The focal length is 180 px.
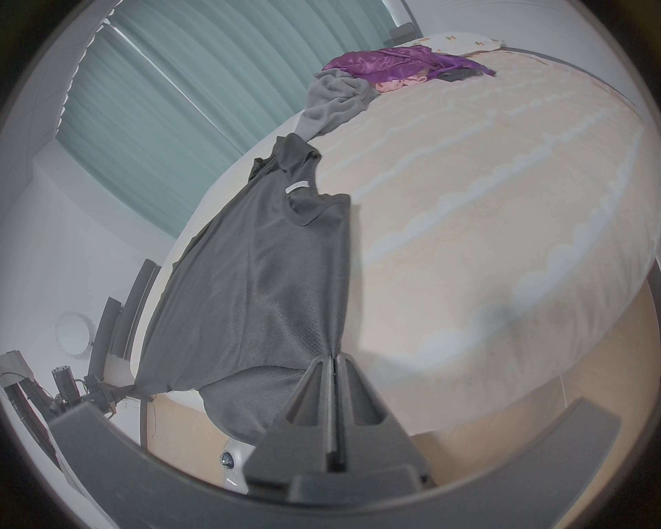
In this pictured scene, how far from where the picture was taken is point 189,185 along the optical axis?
1.497 m

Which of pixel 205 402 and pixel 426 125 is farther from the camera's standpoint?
pixel 426 125

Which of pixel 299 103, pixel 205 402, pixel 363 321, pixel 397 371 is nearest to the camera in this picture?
pixel 397 371

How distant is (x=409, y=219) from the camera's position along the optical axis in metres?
0.123

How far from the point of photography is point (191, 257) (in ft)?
1.188

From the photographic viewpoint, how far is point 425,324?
0.282 feet

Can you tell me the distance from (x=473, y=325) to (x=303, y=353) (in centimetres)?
9.9

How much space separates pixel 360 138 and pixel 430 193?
176 millimetres

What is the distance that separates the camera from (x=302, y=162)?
0.265 meters

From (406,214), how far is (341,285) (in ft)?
0.239

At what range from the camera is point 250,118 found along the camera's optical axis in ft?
3.765

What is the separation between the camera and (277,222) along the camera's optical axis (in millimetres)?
202

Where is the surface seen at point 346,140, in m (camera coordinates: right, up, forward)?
(0.027, 0.201, 0.252)

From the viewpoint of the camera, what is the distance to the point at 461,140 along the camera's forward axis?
0.130 m

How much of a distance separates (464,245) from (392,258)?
0.154ft

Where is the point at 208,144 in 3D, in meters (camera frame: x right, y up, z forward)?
(-1.099, 1.090, 1.224)

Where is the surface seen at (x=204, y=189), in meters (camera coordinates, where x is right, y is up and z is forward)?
(-1.348, 0.799, 1.578)

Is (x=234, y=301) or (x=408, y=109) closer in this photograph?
(x=234, y=301)

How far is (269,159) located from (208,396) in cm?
45.6

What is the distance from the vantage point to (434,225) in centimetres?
11.0

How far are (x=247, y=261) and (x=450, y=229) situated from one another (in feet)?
0.660

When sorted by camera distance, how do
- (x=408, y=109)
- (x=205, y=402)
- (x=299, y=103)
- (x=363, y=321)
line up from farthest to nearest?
(x=299, y=103)
(x=408, y=109)
(x=205, y=402)
(x=363, y=321)

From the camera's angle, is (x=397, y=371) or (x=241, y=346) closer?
(x=397, y=371)
